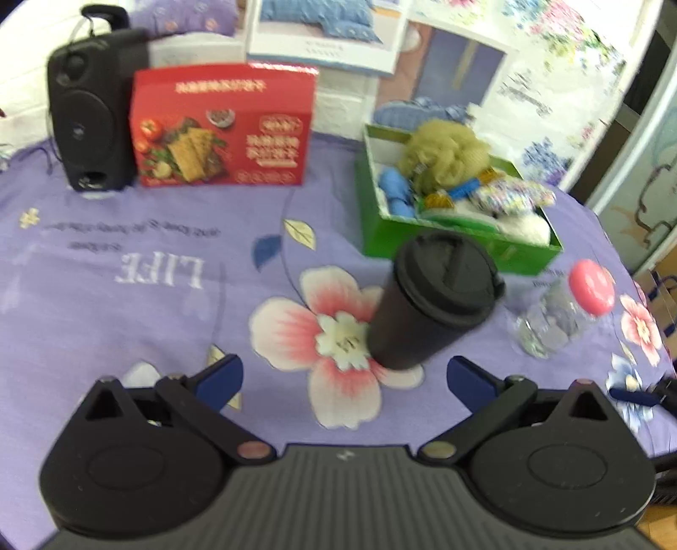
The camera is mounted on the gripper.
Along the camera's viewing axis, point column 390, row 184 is 40.0 centimetres out.
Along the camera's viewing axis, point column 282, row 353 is 26.6 centimetres out.
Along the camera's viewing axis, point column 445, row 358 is 30.6 centimetres out.
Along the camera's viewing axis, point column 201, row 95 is 28.8 centimetres out.
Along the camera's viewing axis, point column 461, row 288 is 20.0 centimetres out.
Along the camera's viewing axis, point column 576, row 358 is 34.4 centimetres out.
